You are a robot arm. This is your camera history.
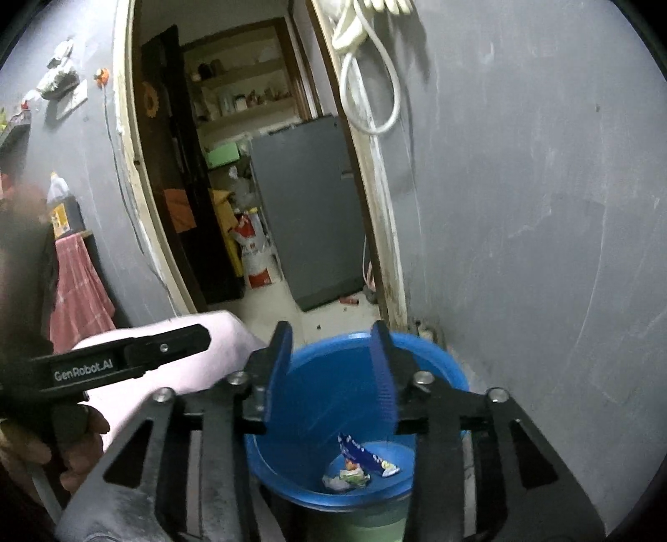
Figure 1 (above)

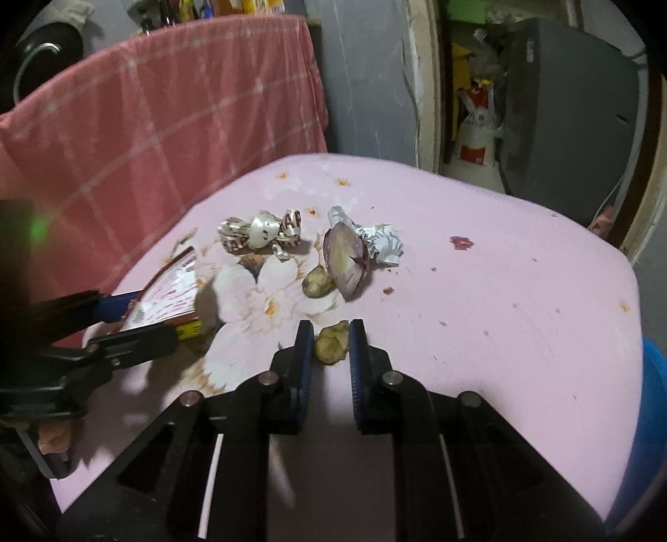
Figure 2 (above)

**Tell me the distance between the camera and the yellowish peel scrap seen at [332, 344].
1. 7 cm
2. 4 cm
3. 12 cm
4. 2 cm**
3

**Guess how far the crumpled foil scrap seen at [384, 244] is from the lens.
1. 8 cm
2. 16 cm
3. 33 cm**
2

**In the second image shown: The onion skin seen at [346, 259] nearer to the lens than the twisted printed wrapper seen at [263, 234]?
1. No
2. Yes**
2

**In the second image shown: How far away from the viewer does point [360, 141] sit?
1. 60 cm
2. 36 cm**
1

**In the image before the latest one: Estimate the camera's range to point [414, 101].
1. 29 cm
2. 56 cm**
2

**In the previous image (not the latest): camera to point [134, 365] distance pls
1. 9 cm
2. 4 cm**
1

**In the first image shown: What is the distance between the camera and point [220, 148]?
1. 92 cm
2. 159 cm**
2

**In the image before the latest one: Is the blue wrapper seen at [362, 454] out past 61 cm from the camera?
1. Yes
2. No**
2

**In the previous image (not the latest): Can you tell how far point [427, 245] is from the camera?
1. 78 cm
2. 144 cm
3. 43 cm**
1

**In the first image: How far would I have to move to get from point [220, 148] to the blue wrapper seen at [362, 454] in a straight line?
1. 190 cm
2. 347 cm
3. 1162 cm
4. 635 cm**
1

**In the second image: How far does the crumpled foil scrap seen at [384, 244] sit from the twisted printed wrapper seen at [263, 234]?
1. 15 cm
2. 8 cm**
2

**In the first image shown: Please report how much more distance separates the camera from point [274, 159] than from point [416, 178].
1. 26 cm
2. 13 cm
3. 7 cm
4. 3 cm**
1

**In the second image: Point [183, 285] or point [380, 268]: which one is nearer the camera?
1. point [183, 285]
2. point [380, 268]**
1

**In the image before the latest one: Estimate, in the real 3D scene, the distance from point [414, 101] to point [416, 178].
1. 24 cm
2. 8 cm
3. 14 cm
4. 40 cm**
1

